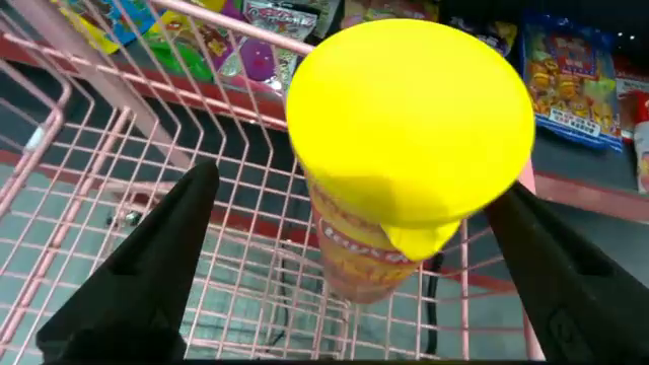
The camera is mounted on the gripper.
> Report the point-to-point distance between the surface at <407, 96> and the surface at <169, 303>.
8.6 centimetres.
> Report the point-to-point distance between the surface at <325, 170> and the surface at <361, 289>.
11.7 centimetres.
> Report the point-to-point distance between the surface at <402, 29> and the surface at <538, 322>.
9.5 centimetres.
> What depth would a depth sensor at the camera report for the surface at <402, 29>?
10.6 centimetres.
